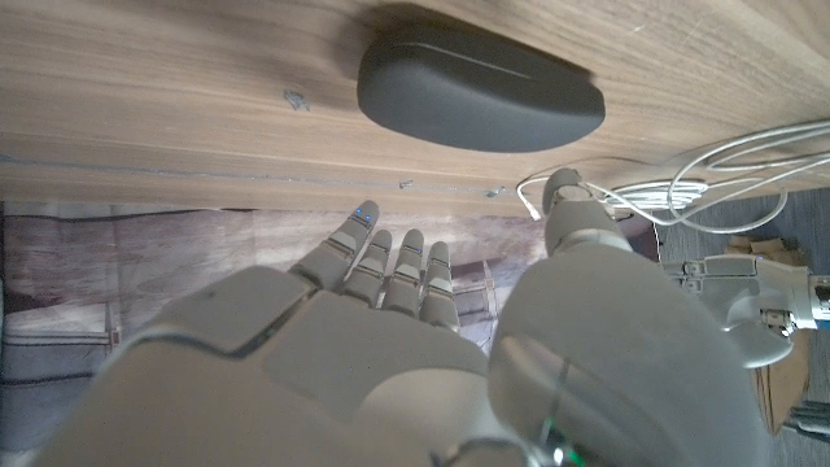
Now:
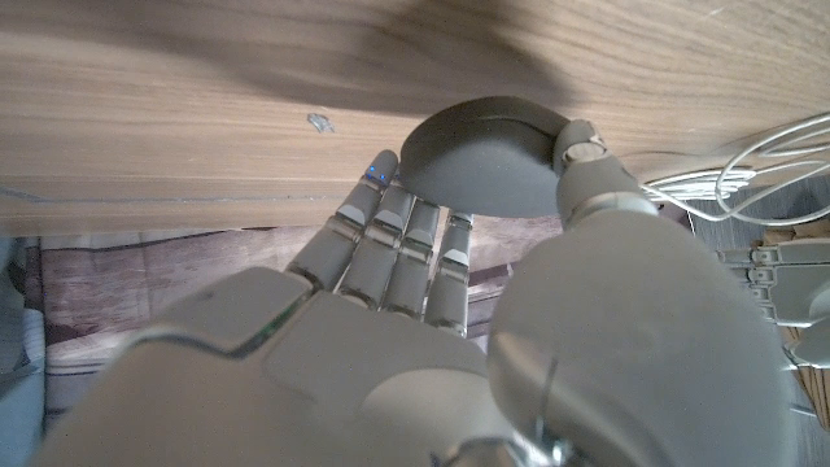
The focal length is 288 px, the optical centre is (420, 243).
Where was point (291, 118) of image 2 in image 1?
[267, 93]
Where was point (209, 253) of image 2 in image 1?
[184, 231]
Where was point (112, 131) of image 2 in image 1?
[88, 91]
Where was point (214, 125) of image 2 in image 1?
[192, 93]
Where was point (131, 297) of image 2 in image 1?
[99, 271]
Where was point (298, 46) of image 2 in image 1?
[272, 23]
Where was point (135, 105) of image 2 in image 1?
[113, 66]
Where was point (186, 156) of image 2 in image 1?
[162, 123]
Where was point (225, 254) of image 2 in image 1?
[201, 233]
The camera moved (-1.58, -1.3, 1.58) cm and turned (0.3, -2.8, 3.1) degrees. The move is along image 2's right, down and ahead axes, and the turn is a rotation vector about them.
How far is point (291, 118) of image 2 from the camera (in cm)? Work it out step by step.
In image 1: (267, 93)
Lens distortion: small, but non-square pixels can throw off triangulation
Depth by eye ≈ 17.9 cm
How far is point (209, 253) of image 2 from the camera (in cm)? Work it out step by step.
In image 1: (184, 231)
Lens distortion: small
Corrected for the turn = (184, 231) rotated by (-0.3, 2.8, -3.1) degrees = (206, 245)
Disparity in y = 245 - 253 = -8 px, too small to triangulate
Depth by eye ≈ 57.0 cm
